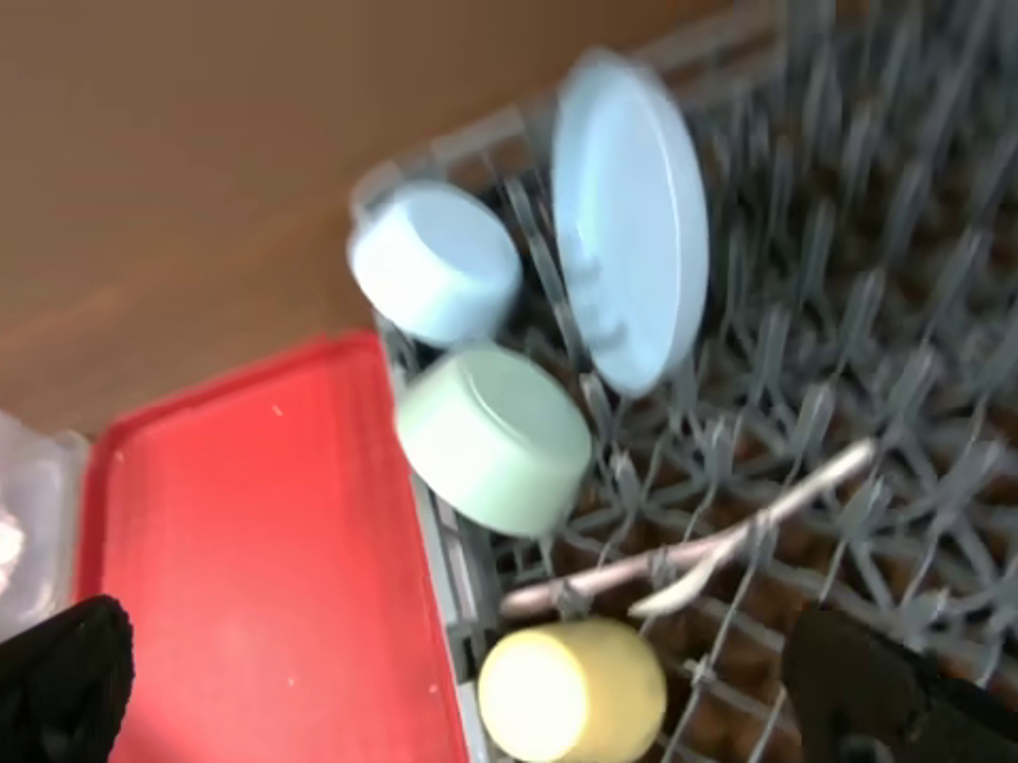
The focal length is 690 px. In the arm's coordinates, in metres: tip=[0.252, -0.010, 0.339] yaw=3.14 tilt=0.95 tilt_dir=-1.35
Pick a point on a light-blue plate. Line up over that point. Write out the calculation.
Light-blue plate: pixel (635, 213)
Spot straight below the gripper: (625, 709)
Gap right in the picture ≈ 0.037 m
Gap up in the picture ≈ 0.276 m
Picture right, in the arm's axes = (cos(yaw), sin(yaw)) = (cos(3.14), sin(3.14)) = (-1.000, 0.002)
Picture up, in the arm's axes = (-sin(yaw), cos(yaw)) = (-0.002, -1.000)
Move = gap right · picture right + gap up · picture up = 0.037 · (-1.000, 0.002) + 0.276 · (-0.002, -1.000) = (-0.038, -0.276) m
Goal = tip + move = (0.252, -0.010) + (-0.038, -0.276) = (0.214, -0.286) m
Distance to move = √((-0.038)² + (-0.276)²) = 0.279 m
Lined up to begin with (within 0.02 m)? 0.279 ≥ 0.02, so no
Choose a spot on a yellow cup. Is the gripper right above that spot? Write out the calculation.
Yellow cup: pixel (569, 689)
Spot straight below the gripper: (625, 709)
Gap right in the picture ≈ -0.022 m
Gap up in the picture ≈ 0.008 m
Picture right, in the arm's axes = (cos(yaw), sin(yaw)) = (cos(3.14), sin(3.14)) = (-1.000, 0.002)
Picture up, in the arm's axes = (-sin(yaw), cos(yaw)) = (-0.002, -1.000)
Move = gap right · picture right + gap up · picture up = -0.022 · (-1.000, 0.002) + 0.008 · (-0.002, -1.000) = (0.022, -0.008) m
Goal = tip + move = (0.252, -0.010) + (0.022, -0.008) = (0.274, -0.018) m
Distance to move = √(0.022² + (-0.008)²) = 0.023 m
Lined up (within 0.02 m)? 0.023 ≥ 0.02, so no
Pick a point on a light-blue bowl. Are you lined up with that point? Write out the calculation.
Light-blue bowl: pixel (435, 268)
Spot straight below the gripper: (625, 709)
Gap right in the picture ≈ -0.087 m
Gap up in the picture ≈ 0.251 m
Picture right, in the arm's axes = (cos(yaw), sin(yaw)) = (cos(3.14), sin(3.14)) = (-1.000, 0.002)
Picture up, in the arm's axes = (-sin(yaw), cos(yaw)) = (-0.002, -1.000)
Move = gap right · picture right + gap up · picture up = -0.087 · (-1.000, 0.002) + 0.251 · (-0.002, -1.000) = (0.086, -0.251) m
Goal = tip + move = (0.252, -0.010) + (0.086, -0.251) = (0.338, -0.261) m
Distance to move = √(0.086² + (-0.251)²) = 0.265 m
Lined up (within 0.02 m)? 0.265 ≥ 0.02, so no
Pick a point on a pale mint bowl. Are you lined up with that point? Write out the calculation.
Pale mint bowl: pixel (495, 433)
Spot straight below the gripper: (625, 709)
Gap right in the picture ≈ -0.049 m
Gap up in the picture ≈ 0.129 m
Picture right, in the arm's axes = (cos(yaw), sin(yaw)) = (cos(3.14), sin(3.14)) = (-1.000, 0.002)
Picture up, in the arm's axes = (-sin(yaw), cos(yaw)) = (-0.002, -1.000)
Move = gap right · picture right + gap up · picture up = -0.049 · (-1.000, 0.002) + 0.129 · (-0.002, -1.000) = (0.049, -0.129) m
Goal = tip + move = (0.252, -0.010) + (0.049, -0.129) = (0.301, -0.139) m
Distance to move = √(0.049² + (-0.129)²) = 0.138 m
Lined up (within 0.02 m)? 0.138 ≥ 0.02, so no
